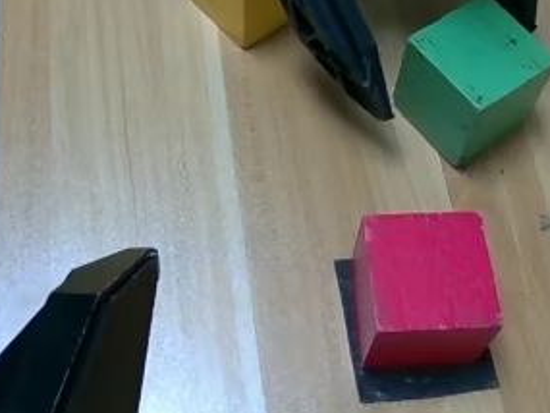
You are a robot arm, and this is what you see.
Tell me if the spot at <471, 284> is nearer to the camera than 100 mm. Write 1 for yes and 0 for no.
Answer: 0
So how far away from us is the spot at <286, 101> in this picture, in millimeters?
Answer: 316 mm
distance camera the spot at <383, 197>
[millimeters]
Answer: 295 mm
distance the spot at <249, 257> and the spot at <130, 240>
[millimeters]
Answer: 44 mm
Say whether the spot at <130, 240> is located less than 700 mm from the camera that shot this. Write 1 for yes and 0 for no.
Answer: 1
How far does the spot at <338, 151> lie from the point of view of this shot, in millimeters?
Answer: 305 mm
